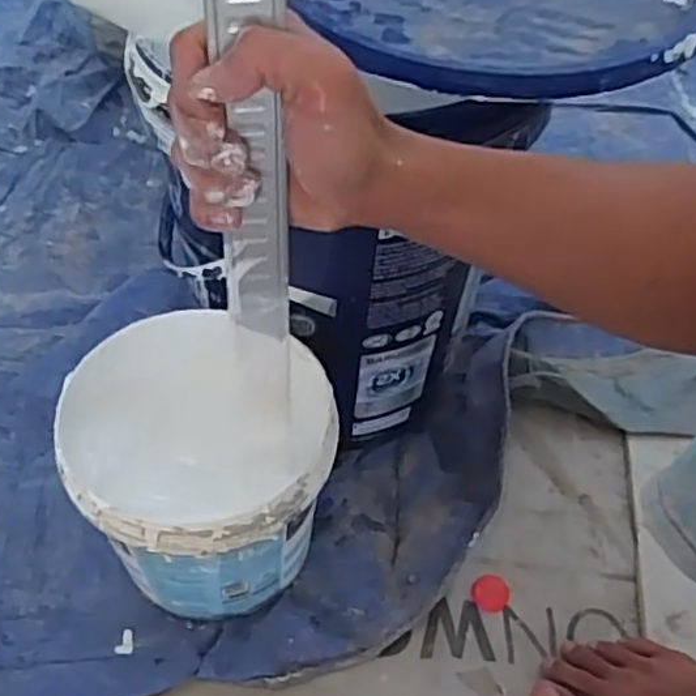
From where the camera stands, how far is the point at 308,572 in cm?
65.4

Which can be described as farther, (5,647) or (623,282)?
(5,647)

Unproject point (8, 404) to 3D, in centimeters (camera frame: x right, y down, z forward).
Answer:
(-35.5, 6.2, 74.8)

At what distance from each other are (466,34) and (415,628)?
450 millimetres

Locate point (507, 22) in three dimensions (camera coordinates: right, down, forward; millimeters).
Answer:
(102, -213, 549)

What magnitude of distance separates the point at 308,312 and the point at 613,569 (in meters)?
0.356

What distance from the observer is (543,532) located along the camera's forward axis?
0.699 metres

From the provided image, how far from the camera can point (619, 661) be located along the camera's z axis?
0.602m

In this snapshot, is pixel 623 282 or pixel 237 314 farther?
pixel 237 314

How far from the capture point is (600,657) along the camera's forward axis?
610mm

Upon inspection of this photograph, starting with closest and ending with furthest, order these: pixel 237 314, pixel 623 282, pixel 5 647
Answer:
1. pixel 623 282
2. pixel 237 314
3. pixel 5 647

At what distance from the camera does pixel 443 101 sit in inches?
18.83

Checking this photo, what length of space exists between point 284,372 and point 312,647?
26.2cm

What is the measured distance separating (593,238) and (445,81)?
14.2 centimetres

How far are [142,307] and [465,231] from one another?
50.6 cm

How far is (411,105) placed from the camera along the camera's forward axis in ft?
1.577

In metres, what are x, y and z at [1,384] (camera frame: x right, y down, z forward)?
(-0.369, 0.043, 0.766)

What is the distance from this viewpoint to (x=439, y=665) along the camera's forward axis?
0.606 metres

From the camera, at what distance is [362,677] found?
594mm

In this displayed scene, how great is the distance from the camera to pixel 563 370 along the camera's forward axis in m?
0.780

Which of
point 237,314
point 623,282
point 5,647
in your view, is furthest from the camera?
point 5,647

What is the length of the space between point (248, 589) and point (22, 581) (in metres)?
0.214

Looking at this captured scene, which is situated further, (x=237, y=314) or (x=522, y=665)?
(x=522, y=665)
